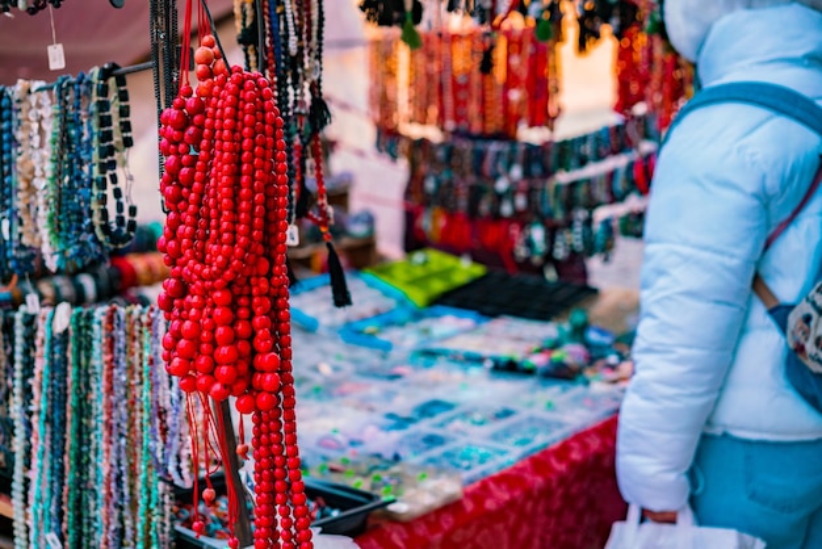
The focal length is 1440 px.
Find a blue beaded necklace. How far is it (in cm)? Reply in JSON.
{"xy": [79, 183], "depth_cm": 175.4}
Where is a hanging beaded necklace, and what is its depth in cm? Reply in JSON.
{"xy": [112, 160], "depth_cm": 173.5}
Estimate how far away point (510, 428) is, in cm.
208.0
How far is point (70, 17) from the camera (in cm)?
182.3
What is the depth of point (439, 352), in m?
2.419
